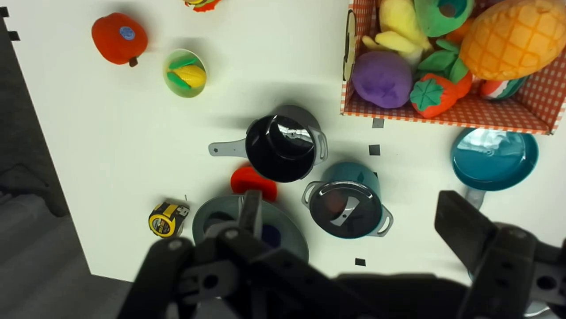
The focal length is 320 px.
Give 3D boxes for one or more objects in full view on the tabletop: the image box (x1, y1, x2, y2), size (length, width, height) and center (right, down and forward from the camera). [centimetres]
1. teal pot with lid: [302, 162, 394, 239], [17.6, 11.2, 9.4], [12.8, 7.2, 54.9] cm
2. cup with toy corn: [163, 49, 207, 98], [7.5, 7.2, 5.3], [-15.9, -14.6, 54.7] cm

